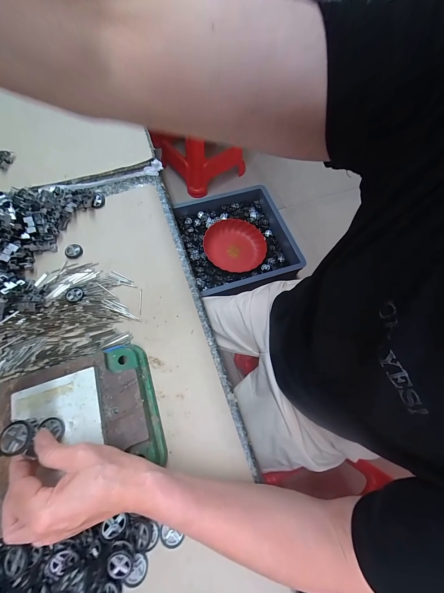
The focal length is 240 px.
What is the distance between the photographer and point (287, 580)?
8.50 inches

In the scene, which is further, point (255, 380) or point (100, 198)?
point (255, 380)

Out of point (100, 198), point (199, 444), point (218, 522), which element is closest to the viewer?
point (218, 522)

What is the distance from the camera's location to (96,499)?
20.9 cm

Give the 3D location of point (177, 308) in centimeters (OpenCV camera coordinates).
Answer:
(-7.0, 1.8, 38.3)

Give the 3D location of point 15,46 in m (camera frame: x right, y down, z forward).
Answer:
(-0.093, -0.113, 0.109)

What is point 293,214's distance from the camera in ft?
4.599

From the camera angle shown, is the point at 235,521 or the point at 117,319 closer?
the point at 235,521

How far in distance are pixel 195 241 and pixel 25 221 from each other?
0.593 metres

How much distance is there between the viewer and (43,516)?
0.638 feet

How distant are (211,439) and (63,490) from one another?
0.533ft

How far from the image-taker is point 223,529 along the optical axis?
0.222m

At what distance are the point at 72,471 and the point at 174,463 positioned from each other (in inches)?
4.82

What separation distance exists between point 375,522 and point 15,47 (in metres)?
0.411

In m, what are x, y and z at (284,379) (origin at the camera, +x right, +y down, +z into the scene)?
(0.122, 0.162, 0.472)

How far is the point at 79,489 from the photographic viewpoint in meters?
0.209

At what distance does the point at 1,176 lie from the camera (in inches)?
18.89

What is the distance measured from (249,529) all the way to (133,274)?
0.354 metres

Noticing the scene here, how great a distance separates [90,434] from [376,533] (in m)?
0.292

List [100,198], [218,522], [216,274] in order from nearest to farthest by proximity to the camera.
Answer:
[218,522] < [100,198] < [216,274]

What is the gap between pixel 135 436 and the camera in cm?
27.6

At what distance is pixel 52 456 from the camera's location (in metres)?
0.231

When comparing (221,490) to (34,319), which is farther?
(34,319)
